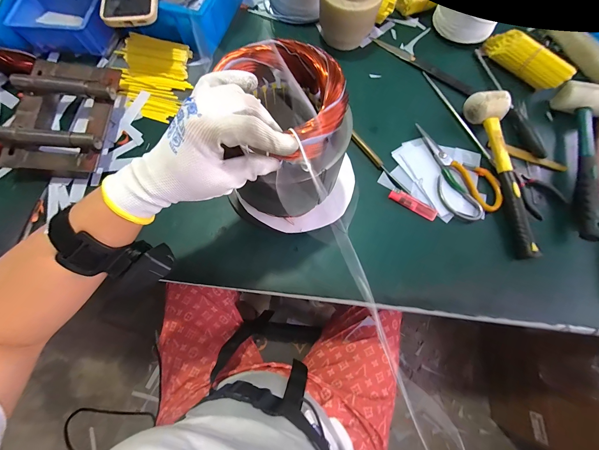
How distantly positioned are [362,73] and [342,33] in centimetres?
7.7

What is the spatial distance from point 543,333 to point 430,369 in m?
0.418

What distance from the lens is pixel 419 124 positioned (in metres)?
0.461

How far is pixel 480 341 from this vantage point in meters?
1.032

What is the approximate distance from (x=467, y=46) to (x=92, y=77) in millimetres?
710

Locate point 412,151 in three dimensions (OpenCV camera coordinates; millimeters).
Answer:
(195, -128, 445)

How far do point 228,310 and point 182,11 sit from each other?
1.906 ft

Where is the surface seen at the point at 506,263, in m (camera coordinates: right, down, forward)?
(0.314, 0.058, 0.388)

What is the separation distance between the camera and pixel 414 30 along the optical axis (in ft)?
1.762

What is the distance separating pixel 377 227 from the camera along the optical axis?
408 millimetres

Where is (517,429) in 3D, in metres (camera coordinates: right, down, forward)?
(0.763, 0.718, 0.900)

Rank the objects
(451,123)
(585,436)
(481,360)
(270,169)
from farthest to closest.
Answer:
(481,360), (585,436), (451,123), (270,169)

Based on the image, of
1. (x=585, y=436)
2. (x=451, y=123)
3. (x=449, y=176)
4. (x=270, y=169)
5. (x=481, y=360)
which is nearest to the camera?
(x=270, y=169)

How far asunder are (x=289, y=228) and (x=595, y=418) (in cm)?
97.1

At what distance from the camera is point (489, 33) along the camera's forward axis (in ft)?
1.673

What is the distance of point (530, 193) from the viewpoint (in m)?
0.435

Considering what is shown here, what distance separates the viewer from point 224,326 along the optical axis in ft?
1.830

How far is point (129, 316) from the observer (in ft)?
3.479

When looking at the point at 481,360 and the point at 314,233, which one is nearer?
the point at 314,233

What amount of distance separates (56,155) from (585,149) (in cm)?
85.7

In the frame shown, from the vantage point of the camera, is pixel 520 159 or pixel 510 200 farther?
pixel 520 159

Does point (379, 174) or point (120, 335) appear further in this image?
point (120, 335)

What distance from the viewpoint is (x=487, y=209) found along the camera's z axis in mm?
411
